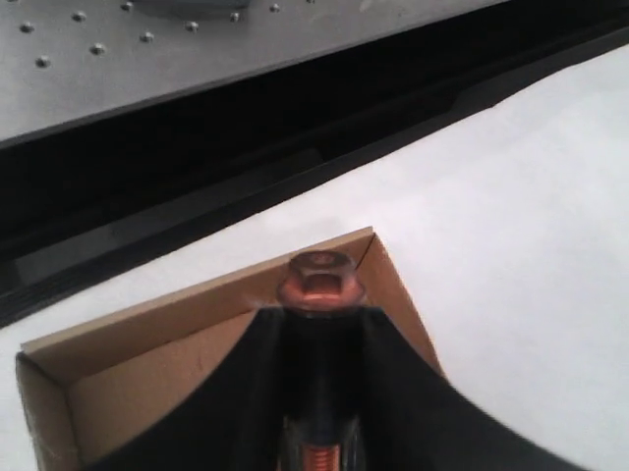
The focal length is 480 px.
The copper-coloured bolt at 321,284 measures 1.7 centimeters across.
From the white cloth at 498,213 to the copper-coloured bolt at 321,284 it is 23.7 centimeters.
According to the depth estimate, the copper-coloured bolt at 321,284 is 10.4 centimeters from the camera.
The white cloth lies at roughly 31.0 centimeters from the camera.
